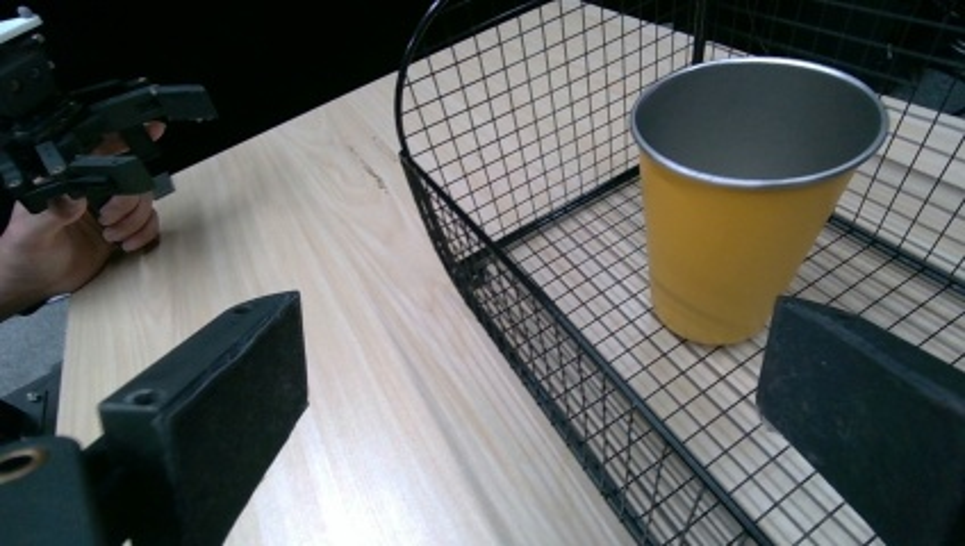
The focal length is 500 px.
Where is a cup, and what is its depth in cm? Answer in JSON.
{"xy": [747, 194], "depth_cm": 16.2}
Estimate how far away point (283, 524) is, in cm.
24.0
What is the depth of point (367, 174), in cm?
43.2
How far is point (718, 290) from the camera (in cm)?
20.8
